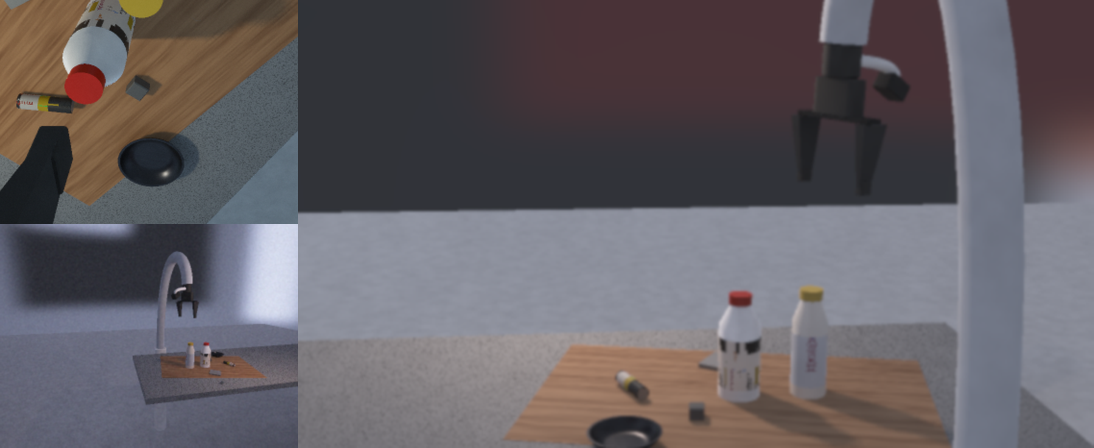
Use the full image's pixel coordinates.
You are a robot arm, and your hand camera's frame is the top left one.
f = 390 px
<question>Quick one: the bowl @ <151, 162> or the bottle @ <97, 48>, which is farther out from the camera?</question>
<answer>The bowl is farther.</answer>
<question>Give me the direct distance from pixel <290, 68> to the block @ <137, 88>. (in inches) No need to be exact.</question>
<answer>My estimate is 7 inches.</answer>
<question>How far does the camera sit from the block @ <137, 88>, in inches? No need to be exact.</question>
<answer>Roughly 18 inches from the viewpoint.</answer>
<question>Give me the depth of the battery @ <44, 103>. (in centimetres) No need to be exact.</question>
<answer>47 centimetres from the camera.</answer>
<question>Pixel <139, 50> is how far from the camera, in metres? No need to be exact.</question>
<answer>Roughly 0.44 metres.</answer>
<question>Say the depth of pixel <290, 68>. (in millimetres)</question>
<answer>Pixel <290, 68> sits about 438 millimetres away.</answer>
